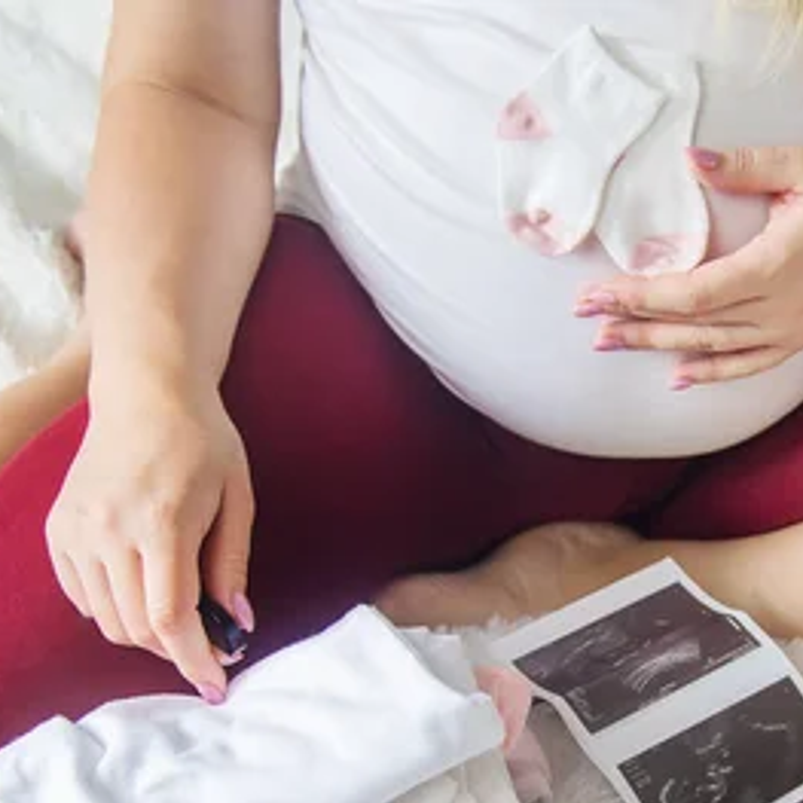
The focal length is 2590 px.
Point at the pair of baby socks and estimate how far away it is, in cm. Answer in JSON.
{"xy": [606, 157], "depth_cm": 108.4}
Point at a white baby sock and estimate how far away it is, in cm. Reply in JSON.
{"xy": [569, 141], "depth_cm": 108.6}
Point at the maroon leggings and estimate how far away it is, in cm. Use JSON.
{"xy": [453, 490], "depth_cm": 122.0}
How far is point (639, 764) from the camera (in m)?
1.143
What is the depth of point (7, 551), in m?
1.116
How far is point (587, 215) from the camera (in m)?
1.091
